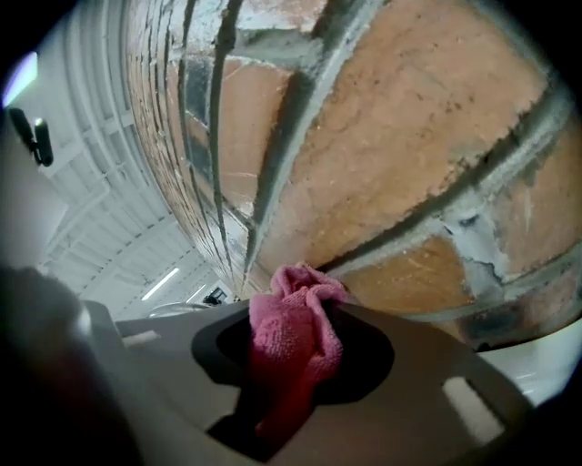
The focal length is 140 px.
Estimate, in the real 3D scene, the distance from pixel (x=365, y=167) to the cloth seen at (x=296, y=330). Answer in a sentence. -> Measured in 3D, the distance from pixel (x=365, y=167) to the cloth seen at (x=296, y=330) is 0.086 m.
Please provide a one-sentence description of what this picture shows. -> A wide-angle view shows a crumpled cloth held at a gripper in front of a brick wall, with a pale ribbed ceiling and a bright light in the background.
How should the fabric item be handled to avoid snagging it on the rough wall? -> Grip it firmly and lift it away.
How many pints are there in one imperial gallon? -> Eight pints.
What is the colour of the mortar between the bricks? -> The mortar is grey.
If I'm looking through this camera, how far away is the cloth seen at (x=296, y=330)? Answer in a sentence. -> The photo places the cloth seen at (x=296, y=330) at a depth of 0.069 m.
